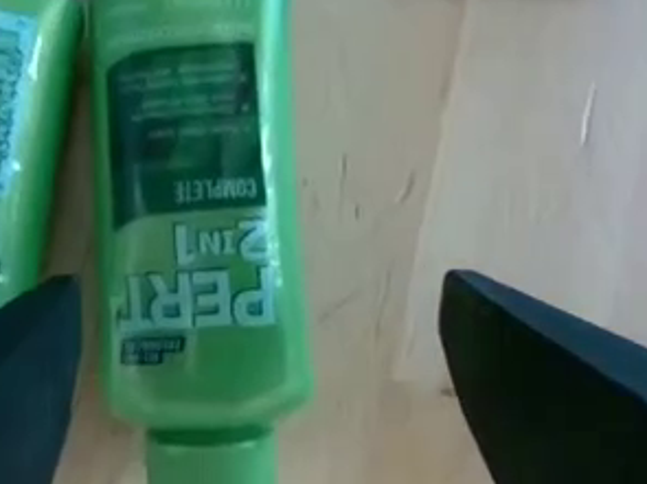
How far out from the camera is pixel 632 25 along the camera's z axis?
0.527 feet

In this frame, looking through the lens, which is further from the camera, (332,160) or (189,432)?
(332,160)

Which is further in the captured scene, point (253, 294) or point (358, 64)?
point (358, 64)

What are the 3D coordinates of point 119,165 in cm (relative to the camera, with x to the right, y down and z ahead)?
(-3.4, -1.3, 11.4)

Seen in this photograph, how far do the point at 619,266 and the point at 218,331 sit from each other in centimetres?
8.8

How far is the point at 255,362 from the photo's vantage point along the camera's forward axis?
0.115 m

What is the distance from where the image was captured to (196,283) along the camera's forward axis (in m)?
0.113

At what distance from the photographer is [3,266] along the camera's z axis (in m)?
0.109

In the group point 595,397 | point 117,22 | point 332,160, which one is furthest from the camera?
point 332,160

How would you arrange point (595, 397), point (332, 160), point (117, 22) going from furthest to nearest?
point (332, 160) → point (117, 22) → point (595, 397)

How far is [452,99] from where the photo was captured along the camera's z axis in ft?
0.497

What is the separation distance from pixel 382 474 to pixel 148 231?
68 millimetres

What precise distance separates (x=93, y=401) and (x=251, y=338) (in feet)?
0.130

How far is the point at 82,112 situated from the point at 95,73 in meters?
0.017

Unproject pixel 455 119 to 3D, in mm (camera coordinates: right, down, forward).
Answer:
(26, -25, 151)

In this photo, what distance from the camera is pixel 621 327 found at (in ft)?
0.510

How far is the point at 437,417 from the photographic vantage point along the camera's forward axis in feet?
0.481

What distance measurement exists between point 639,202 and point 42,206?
0.393 feet

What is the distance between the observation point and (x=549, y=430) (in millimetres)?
86

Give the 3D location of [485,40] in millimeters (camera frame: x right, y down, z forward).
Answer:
(33, -42, 154)

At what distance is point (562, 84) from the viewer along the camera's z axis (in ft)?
0.513

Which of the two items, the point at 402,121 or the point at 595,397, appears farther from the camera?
the point at 402,121
